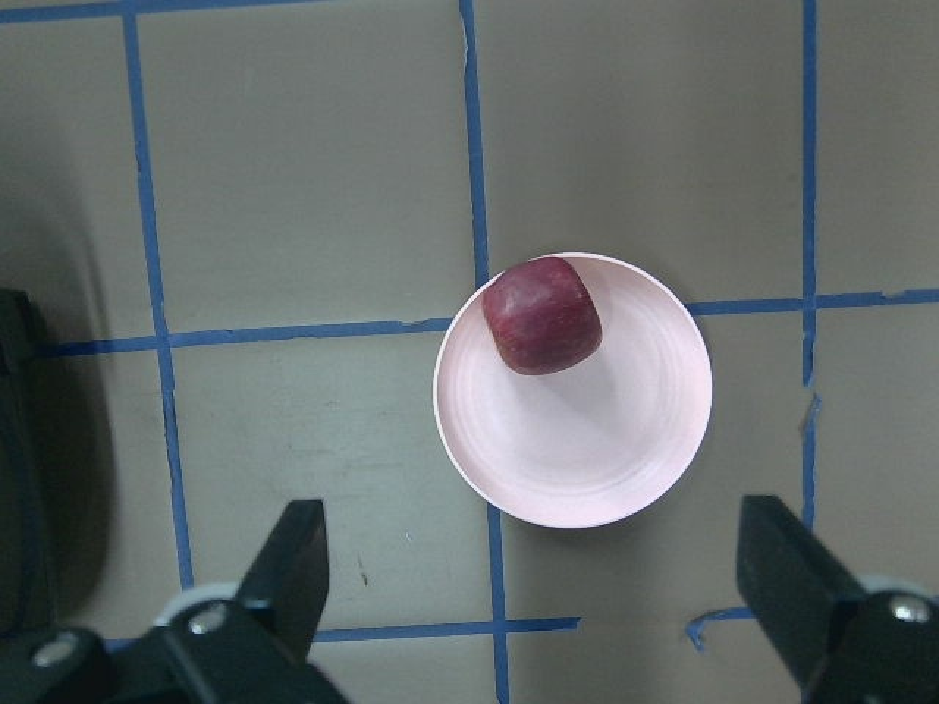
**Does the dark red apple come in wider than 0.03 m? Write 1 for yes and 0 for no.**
1

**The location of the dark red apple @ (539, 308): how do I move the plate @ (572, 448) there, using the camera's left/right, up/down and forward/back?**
0.032 m left, 0.099 m up, 0.086 m back

